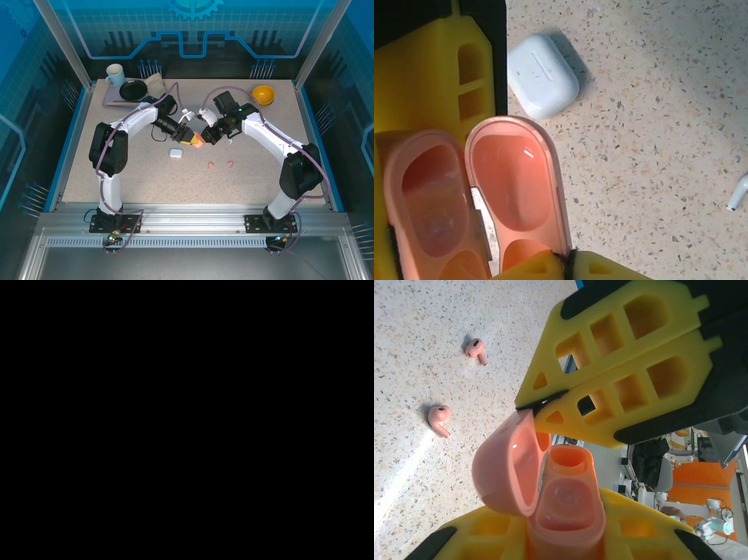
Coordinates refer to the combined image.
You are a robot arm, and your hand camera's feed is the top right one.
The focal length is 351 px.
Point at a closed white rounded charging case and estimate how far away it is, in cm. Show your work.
Position in the image: (543, 75)
Edges: (518, 45), (562, 110)
Size in pixels = sqrt((562 - 518)**2 + (110 - 45)**2) = 78 px
Actual size ~ 5.7 cm
Distance from the camera = focal length * actual size / size in pixels = 351 * 5.7 / 78 = 25.7 cm
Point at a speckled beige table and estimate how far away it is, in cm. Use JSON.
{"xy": [708, 30], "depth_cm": 23.2}
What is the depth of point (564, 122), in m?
0.257
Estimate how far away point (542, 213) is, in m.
0.083
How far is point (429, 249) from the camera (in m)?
0.080
